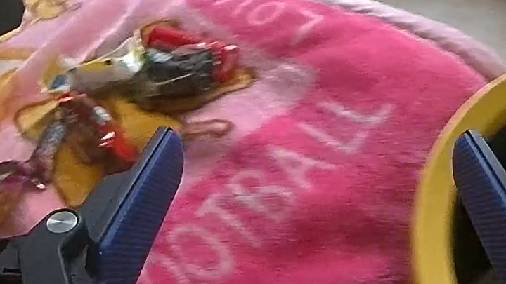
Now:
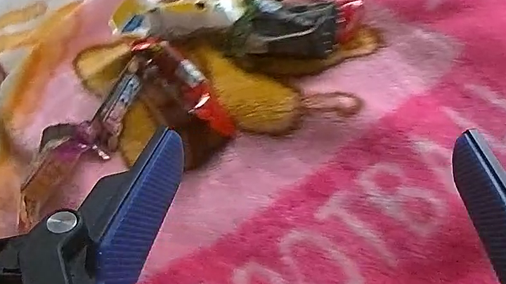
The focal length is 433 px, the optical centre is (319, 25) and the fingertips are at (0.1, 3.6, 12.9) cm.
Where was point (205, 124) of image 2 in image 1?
[114, 154]
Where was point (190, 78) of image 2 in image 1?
[100, 119]
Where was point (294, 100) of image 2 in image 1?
[180, 129]
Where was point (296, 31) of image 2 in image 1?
[180, 75]
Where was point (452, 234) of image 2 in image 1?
[302, 219]
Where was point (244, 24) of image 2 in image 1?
[142, 74]
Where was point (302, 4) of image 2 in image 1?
[186, 53]
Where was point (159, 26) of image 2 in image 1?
[78, 83]
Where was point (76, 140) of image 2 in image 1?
[17, 173]
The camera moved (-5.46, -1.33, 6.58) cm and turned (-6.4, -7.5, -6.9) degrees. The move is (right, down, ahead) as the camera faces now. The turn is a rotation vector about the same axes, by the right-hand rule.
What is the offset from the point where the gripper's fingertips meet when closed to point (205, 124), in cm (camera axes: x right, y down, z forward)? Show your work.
Match in image 1: (114, 154)
Lens distortion: too large to triangulate
Depth by eye ≈ 25.8 cm
Right of the camera ≈ -7.1 cm
Down from the camera ≈ 6.2 cm
Offset = (right, down, depth) - fingertips = (-7.1, 6.2, 25.8) - (0.1, 3.6, 12.9) = (-7.2, 2.6, 12.9) cm
Between the fingers? no
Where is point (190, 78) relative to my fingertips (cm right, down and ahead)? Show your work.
Match in image 1: (100, 119)
Lens distortion: too large to triangulate
Depth by eye ≈ 26.0 cm
Right of the camera ≈ -8.0 cm
Down from the camera ≈ 3.3 cm
Offset = (right, down, depth) - fingertips = (-8.0, 3.3, 26.0) - (0.1, 3.6, 12.9) = (-8.1, -0.3, 13.1) cm
Between the fingers? no
